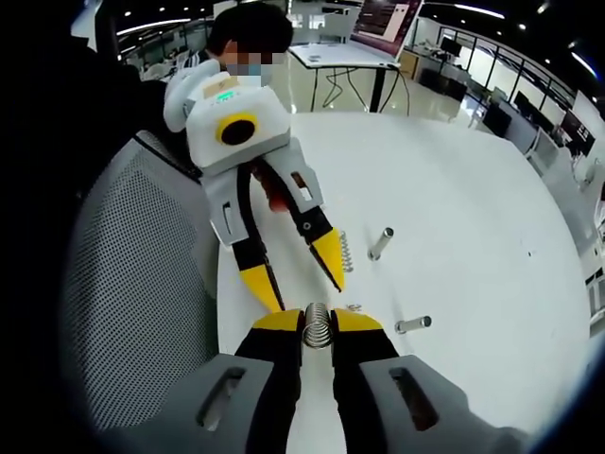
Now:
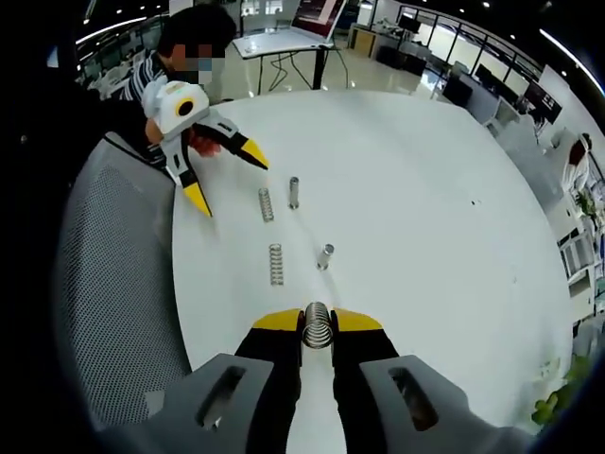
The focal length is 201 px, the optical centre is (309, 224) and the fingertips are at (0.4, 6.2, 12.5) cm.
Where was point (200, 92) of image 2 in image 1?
[273, 102]
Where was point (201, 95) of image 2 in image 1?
[275, 107]
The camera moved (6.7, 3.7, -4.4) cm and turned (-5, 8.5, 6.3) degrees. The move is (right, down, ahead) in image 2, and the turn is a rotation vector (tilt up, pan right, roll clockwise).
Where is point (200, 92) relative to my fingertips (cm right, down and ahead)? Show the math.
Match in image 1: (273, 102)
Lens distortion: too large to triangulate
Depth by eye ≈ 17.8 cm
Right of the camera ≈ -13.2 cm
Down from the camera ≈ -16.1 cm
From the fingertips = (right, down, depth) - fingertips = (-13.2, -16.1, 17.8) - (0.4, 6.2, 12.5) = (-13.6, -22.3, 5.3) cm
Is that point where the fingertips would close? no
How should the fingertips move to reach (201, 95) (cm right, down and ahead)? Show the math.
Match in image 1: (275, 107)
Lens distortion: too large to triangulate
Depth by eye ≈ 18.1 cm
Right of the camera ≈ -13.2 cm
Down from the camera ≈ -15.8 cm
From the fingertips = (right, down, depth) - fingertips = (-13.2, -15.8, 18.1) - (0.4, 6.2, 12.5) = (-13.6, -22.0, 5.6) cm
Is that point where the fingertips would close? no
